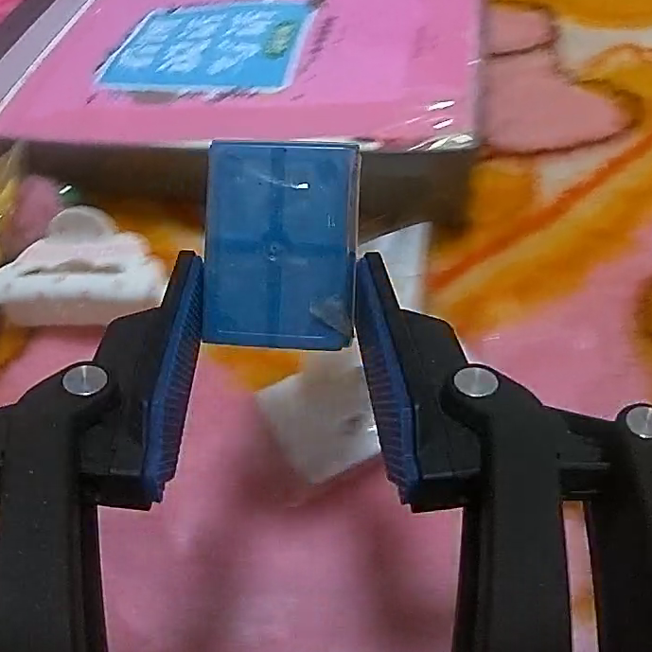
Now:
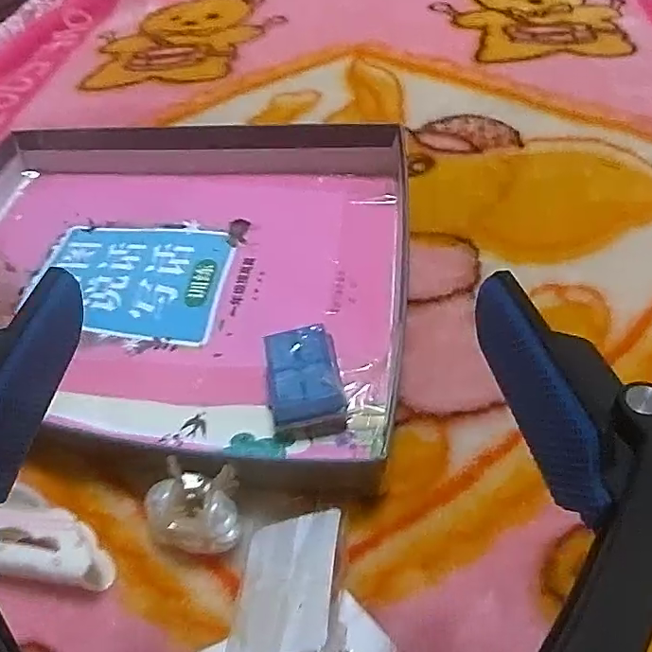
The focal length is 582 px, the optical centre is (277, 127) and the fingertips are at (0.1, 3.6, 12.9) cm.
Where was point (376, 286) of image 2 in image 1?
[456, 39]
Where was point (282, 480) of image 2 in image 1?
[364, 197]
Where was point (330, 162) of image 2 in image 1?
out of view
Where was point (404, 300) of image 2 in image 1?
[484, 53]
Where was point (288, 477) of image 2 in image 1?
[370, 194]
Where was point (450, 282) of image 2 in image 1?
[530, 39]
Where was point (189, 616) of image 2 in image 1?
[253, 353]
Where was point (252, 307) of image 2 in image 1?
[332, 55]
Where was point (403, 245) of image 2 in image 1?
[482, 10]
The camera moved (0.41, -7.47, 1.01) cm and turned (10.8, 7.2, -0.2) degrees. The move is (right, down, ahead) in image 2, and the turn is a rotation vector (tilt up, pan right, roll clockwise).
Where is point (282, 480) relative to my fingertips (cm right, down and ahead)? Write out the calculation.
In image 1: (364, 197)
Lens distortion: too large to triangulate
Depth: about 19.9 cm
Right of the camera: about 0.2 cm
Down from the camera: about 13.9 cm
Offset = (right, down, depth) - fingertips = (0.2, 13.9, 19.9) - (0.1, 3.6, 12.9) = (0.1, 10.3, 7.0) cm
Is that point where the fingertips would close? no
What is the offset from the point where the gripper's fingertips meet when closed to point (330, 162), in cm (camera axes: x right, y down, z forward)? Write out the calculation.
In image 1: out of view, so can't triangulate
Depth: about 38.1 cm
Right of the camera = (x - centre x) * depth / focal length = (330 - 277) * 38.1 / 582 = 3.5 cm
Down from the camera = (y - centre y) * depth / focal length = (162 - 127) * 38.1 / 582 = 2.3 cm
Offset = (right, down, depth) - fingertips = (3.5, 2.3, 38.1) - (0.1, 3.6, 12.9) = (3.4, -1.3, 25.2) cm
Is that point where the fingertips would close? no
